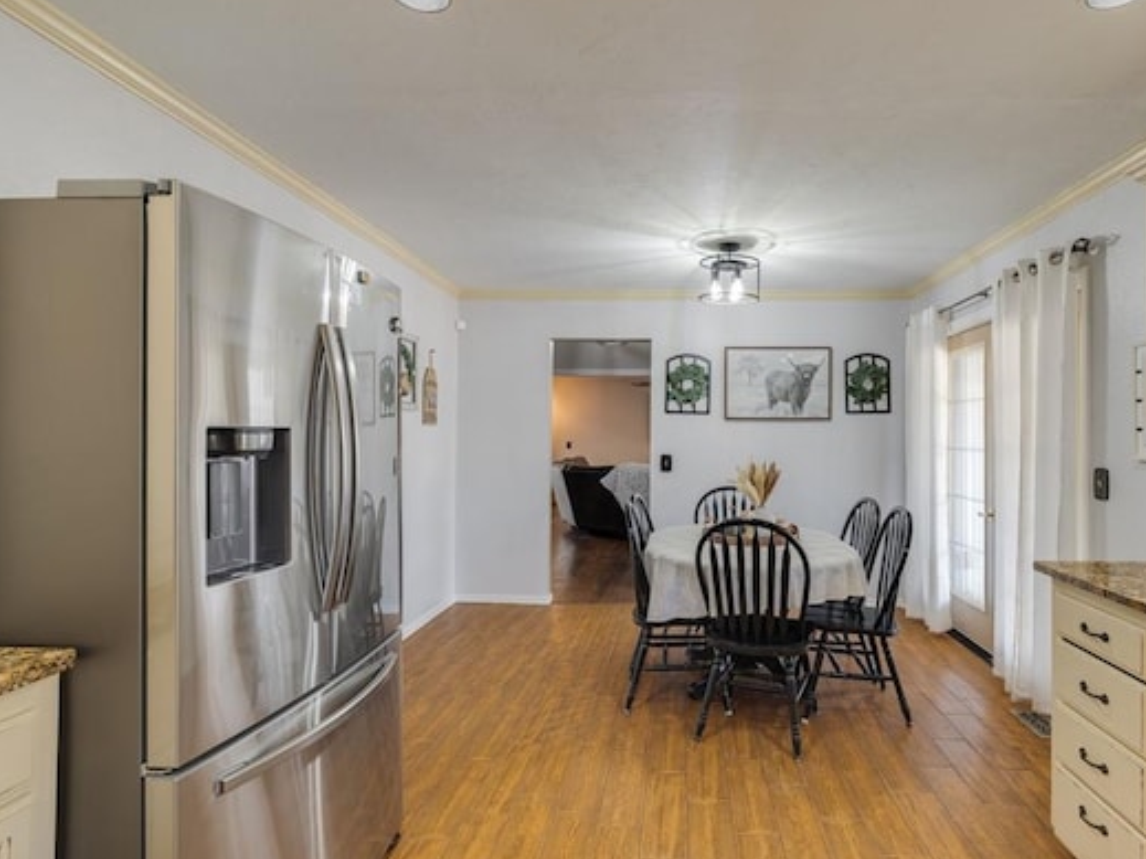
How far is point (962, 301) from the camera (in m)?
3.98
